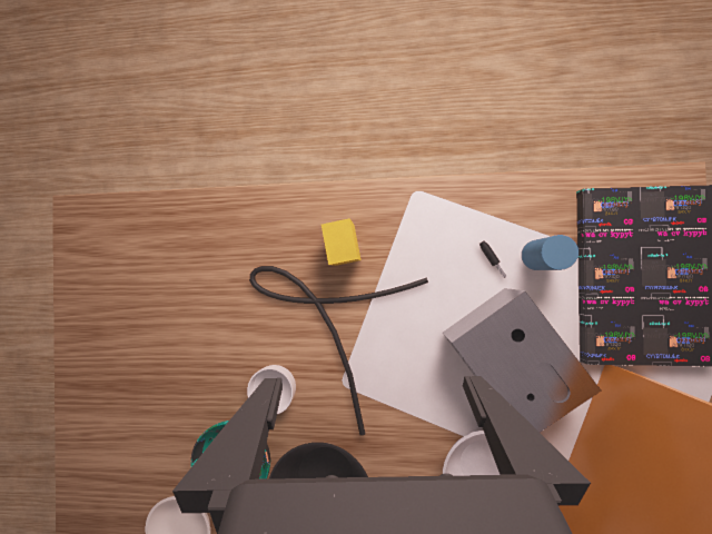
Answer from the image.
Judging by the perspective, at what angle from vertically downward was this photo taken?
5 degrees.
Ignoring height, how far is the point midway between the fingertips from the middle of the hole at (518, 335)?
135 mm.
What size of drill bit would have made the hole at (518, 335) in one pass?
13 mm.
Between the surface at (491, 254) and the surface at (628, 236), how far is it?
143 mm.
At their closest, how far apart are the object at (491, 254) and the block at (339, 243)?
136 mm.
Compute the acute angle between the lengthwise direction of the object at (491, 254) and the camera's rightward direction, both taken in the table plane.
57 degrees.
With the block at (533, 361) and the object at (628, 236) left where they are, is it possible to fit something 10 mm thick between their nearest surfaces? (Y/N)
Y.
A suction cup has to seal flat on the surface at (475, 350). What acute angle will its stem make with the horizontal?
90 degrees.
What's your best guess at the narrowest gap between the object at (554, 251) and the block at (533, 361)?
34 mm.
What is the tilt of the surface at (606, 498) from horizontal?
90 degrees.
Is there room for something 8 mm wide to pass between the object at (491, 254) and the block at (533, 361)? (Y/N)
Y.
